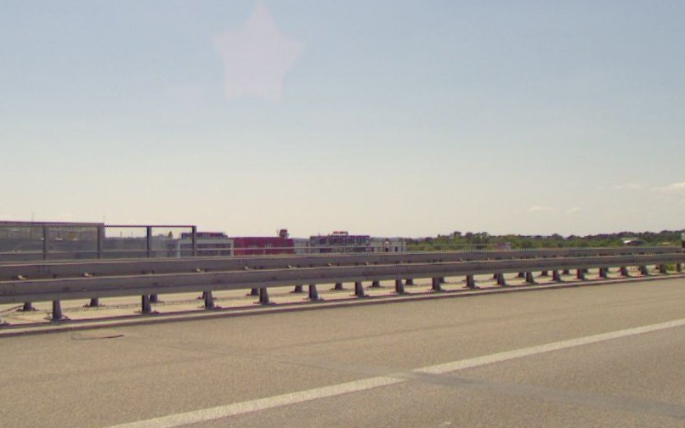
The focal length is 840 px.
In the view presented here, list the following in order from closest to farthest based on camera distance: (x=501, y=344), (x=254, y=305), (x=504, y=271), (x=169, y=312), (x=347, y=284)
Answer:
1. (x=501, y=344)
2. (x=169, y=312)
3. (x=254, y=305)
4. (x=347, y=284)
5. (x=504, y=271)

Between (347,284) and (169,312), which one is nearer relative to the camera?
(169,312)

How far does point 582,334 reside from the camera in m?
11.9

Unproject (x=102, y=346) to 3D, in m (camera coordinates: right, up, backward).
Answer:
(-2.85, -1.53, -9.71)

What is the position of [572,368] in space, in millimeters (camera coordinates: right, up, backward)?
(2259, -1501, -9047)

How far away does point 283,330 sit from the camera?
38.0 ft

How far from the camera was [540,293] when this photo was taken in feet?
61.2

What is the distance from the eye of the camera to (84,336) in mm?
10427

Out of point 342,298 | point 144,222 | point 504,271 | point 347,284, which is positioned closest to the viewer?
point 342,298

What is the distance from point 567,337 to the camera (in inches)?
454

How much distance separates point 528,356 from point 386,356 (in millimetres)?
1613

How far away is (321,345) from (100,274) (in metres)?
6.05

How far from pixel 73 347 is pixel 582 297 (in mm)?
11339

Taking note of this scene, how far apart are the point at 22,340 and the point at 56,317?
185cm

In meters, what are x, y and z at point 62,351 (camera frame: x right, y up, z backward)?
(-3.20, -1.52, -9.27)

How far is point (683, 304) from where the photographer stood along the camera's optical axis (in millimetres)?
16599

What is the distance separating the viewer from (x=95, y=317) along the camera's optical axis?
1203 cm

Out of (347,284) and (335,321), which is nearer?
(335,321)

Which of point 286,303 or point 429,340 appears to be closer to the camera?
point 429,340

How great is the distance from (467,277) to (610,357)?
43.2 ft

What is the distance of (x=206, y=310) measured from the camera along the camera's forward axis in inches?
521

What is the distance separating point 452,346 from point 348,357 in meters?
1.64

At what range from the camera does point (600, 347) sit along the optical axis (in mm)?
10578
